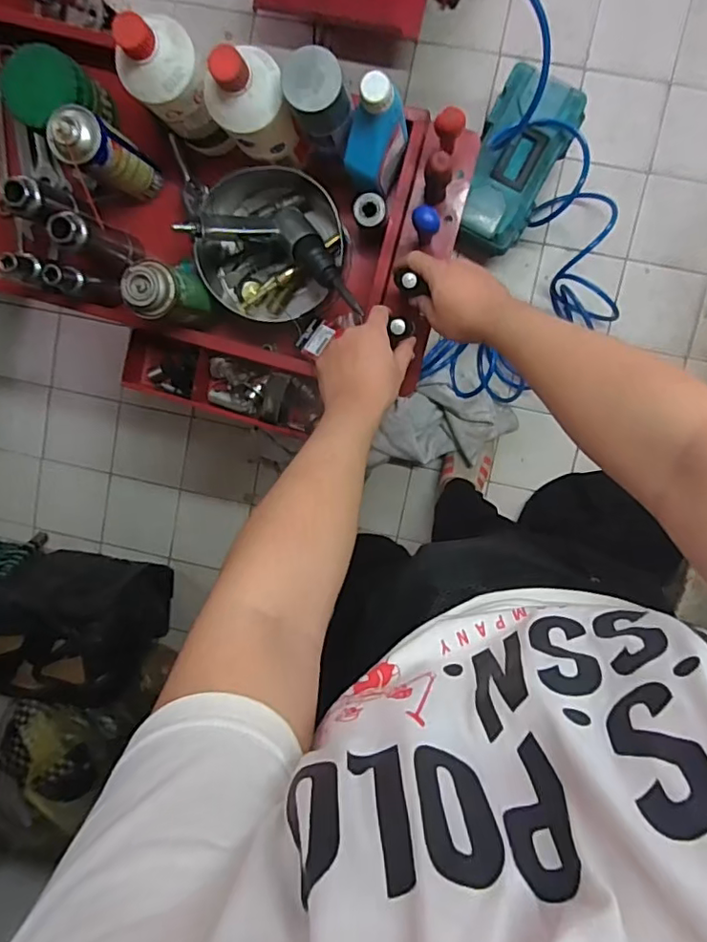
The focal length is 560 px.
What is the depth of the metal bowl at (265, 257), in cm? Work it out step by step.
Endpoints: (174, 227), (344, 228)
Real span ~ 22.3 cm
Apparent span = sqrt((344 - 174)**2 + (228 - 227)**2) = 170 px
Distance from the camera = focal length * real span / apparent span = 560 * 22.3 / 170 = 73.5 cm
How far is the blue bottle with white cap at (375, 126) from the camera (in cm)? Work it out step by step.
Endpoints: (388, 76), (361, 190)
Real span ~ 13.3 cm
Apparent span = sqrt((388 - 361)**2 + (190 - 76)**2) = 117 px
Distance from the camera = focal length * real span / apparent span = 560 * 13.3 / 117 = 63.7 cm
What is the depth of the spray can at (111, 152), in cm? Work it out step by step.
Endpoints: (47, 121), (162, 182)
Real span ~ 16.2 cm
Apparent span = sqrt((162 - 47)**2 + (182 - 121)**2) = 130 px
Distance from the camera = focal length * real span / apparent span = 560 * 16.2 / 130 = 69.8 cm
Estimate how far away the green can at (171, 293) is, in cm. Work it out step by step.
Endpoints: (119, 288), (210, 296)
Real span ~ 11.3 cm
Apparent span = sqrt((210 - 119)**2 + (296 - 288)**2) = 91 px
Distance from the camera = focal length * real span / apparent span = 560 * 11.3 / 91 = 69.5 cm
